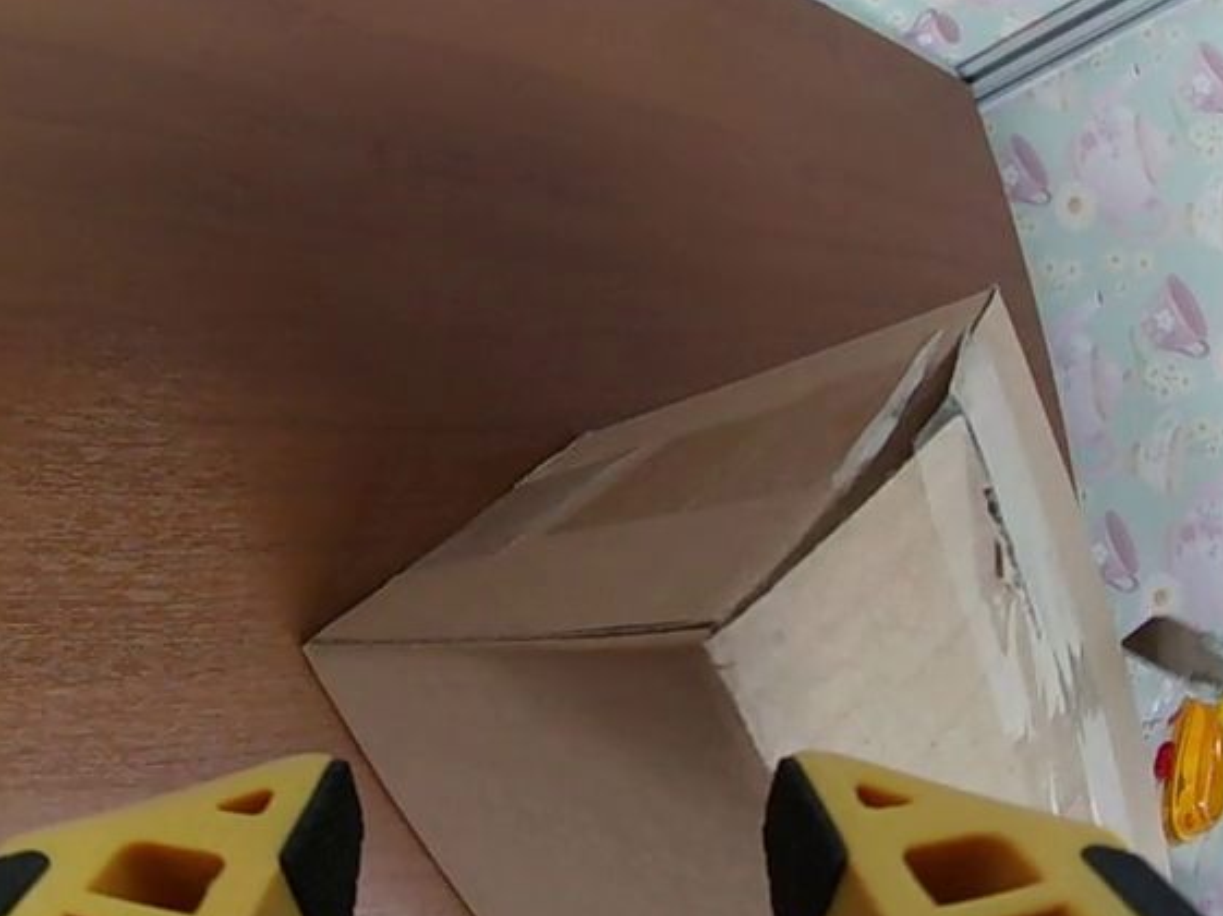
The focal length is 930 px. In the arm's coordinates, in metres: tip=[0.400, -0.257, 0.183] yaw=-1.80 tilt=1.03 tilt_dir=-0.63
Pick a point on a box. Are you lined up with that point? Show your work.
Box: at (825, 552)
Spot straight below the gripper: (229, 728)
Offset right in the image ≈ 0.048 m
Offset up in the image ≈ 0.031 m
Image right, in the arm's axes = (cos(yaw), sin(yaw)) = (cos(-1.80), sin(-1.80)) = (-0.227, -0.974)
Image up, in the arm's axes = (-sin(yaw), cos(yaw)) = (0.974, -0.227)
Move = offset right × image right + offset up × image up = 0.048 × (-0.227, -0.974) + 0.031 × (0.974, -0.227) = (0.019, -0.054) m
New position = tip + move = (0.400, -0.257) + (0.019, -0.054) = (0.419, -0.311) m
Length of the move = √(0.019² + (-0.054)²) = 0.057 m
Lined up (within 0.02 m)? 0.057 ≥ 0.02, so no
